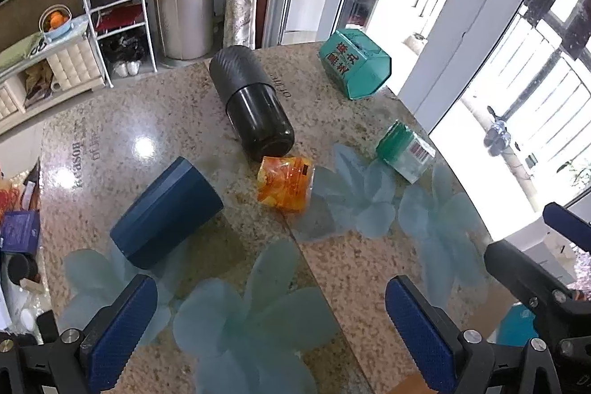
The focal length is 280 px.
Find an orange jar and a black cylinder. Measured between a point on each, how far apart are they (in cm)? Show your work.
Orange jar: at (286, 181), depth ≈ 28.9 cm
Black cylinder: at (250, 103), depth ≈ 32.5 cm
Offset across the image ≈ 10.8 cm
Depth offset = 32.5 - 28.9 = 3.6 cm
Distance = √(offset across the image² + depth offset²) = √(10.8² + 3.6²) = 11.4 cm
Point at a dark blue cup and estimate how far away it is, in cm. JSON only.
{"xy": [167, 213], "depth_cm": 25.5}
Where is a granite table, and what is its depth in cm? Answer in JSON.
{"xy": [174, 116], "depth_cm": 38.5}
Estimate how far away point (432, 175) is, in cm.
40.2
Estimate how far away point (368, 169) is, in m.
0.386
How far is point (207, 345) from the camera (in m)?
0.258
